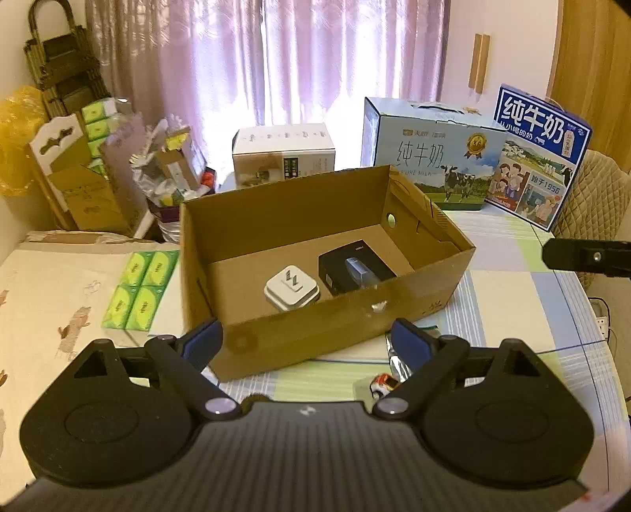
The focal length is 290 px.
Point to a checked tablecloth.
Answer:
(513, 299)

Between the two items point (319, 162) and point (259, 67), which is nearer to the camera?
point (319, 162)

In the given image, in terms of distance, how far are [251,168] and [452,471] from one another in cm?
49.4

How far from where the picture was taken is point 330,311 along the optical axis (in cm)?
27.6

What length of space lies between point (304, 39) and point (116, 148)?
2.998ft

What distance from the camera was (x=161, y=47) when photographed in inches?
42.43

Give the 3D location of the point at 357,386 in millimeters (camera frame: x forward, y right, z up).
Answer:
(319, 58, -162)

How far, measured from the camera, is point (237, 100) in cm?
129.8

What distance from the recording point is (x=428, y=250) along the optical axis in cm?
40.4

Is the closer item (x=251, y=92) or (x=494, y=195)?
(x=494, y=195)

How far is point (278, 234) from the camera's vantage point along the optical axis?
46.5 centimetres

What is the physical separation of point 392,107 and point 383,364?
41.1cm

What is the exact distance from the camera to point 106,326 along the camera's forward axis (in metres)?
0.556

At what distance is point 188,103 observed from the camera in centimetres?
130.2

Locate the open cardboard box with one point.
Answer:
(316,276)

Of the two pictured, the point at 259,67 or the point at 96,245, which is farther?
the point at 259,67

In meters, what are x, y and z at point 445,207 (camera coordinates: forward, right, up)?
(0.560, 0.286, 0.089)

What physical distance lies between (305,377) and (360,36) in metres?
1.347

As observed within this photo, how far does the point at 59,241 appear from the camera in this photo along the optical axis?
908 mm
